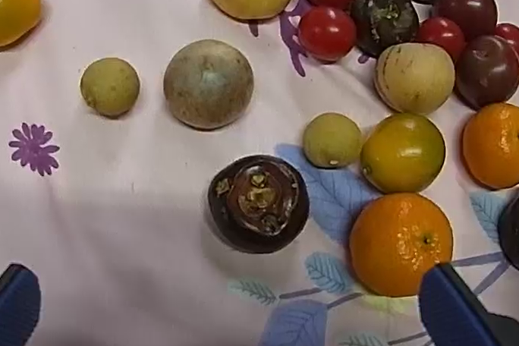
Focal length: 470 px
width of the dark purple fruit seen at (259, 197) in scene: 4.1 cm
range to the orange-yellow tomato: 20.4 cm
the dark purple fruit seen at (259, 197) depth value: 19.1 cm
